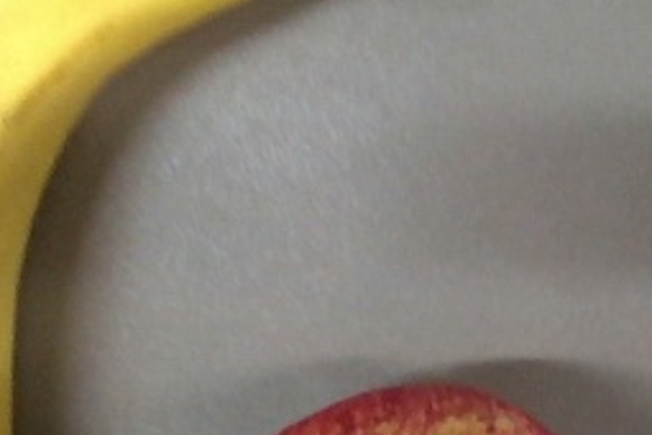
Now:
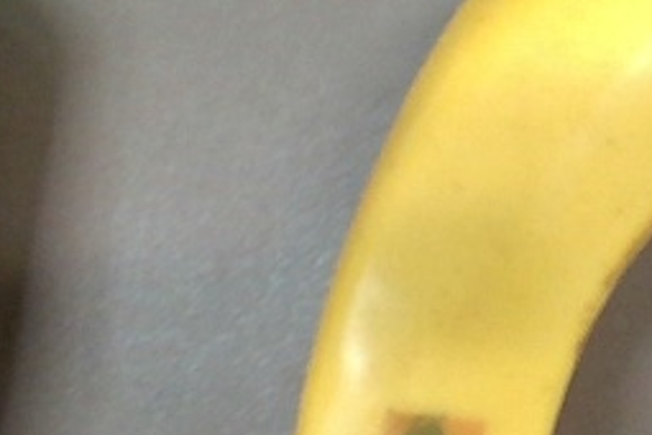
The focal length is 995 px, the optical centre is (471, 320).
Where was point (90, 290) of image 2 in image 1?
out of view
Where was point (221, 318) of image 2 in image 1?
out of view
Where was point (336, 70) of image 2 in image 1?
out of view
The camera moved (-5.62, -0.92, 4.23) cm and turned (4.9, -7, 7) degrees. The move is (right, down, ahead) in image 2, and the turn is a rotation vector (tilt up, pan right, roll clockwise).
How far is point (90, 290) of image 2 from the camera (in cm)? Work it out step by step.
In image 1: out of view, so can't triangulate
Depth ≈ 16.9 cm
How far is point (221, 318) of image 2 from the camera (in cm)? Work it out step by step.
In image 1: out of view, so can't triangulate
Depth ≈ 16.5 cm
